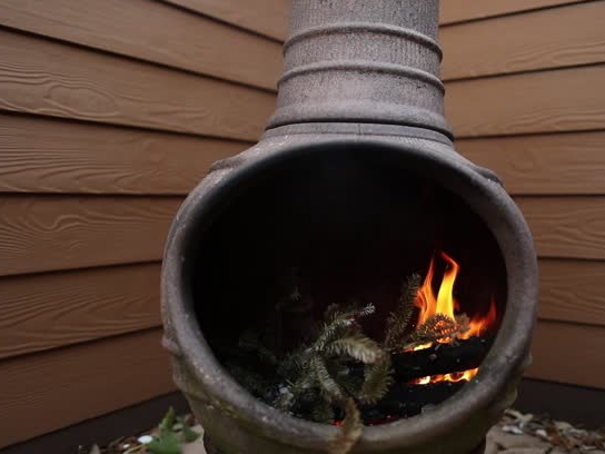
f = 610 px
Compare the burning log near x=437, y=358 with point x=99, y=56: which one is closer to the camera?
burning log near x=437, y=358
Give the depth of the fire near x=450, y=312 relative to the camera. Use inches. Round it. Number only.
26
How much distance lies between the burning log near x=437, y=358 and the fire near x=450, y=312, point to point in inches? Round it. Number only.
3
How much farther than point x=358, y=76 is point x=402, y=199 from the camera in inches? Round it. Number only.
4
Work out how far point x=277, y=206 is from the camera's viewpoint. Use inches. Round it. Number only.
27
Not the pixel distance, the real one: how far is point x=277, y=206 from point x=402, y=199 in inches? Round it. Number only.
6
